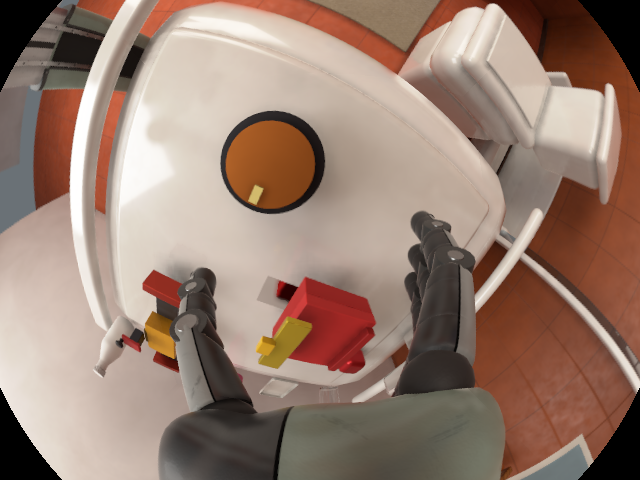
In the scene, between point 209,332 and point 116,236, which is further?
point 116,236

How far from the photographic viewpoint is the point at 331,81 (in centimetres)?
23.2

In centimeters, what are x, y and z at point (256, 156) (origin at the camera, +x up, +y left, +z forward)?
(8.8, 6.7, 20.6)

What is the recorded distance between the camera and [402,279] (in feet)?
1.305

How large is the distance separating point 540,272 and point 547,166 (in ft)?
1.631

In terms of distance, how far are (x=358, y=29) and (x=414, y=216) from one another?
4.444ft

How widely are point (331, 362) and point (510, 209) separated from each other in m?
1.515

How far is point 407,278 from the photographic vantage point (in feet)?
0.462

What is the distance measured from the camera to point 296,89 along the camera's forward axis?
0.232 metres

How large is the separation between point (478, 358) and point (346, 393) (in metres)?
0.843

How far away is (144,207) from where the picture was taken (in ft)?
0.915

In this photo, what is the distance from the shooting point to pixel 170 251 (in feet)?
1.059

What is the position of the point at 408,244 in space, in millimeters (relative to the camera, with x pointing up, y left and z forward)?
(-8, -160, 360)

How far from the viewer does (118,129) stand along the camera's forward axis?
22.3 cm

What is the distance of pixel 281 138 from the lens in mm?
200

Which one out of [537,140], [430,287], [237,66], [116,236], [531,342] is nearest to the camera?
[430,287]

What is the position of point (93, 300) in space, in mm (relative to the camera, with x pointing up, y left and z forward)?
(-168, 627, 327)

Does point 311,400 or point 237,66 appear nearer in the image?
point 237,66

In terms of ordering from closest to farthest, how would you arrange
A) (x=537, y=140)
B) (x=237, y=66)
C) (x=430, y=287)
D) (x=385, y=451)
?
(x=385, y=451)
(x=430, y=287)
(x=237, y=66)
(x=537, y=140)

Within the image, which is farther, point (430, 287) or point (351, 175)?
point (351, 175)

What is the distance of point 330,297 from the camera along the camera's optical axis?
0.302 m

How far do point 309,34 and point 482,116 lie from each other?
820 millimetres

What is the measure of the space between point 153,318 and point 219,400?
1.370ft
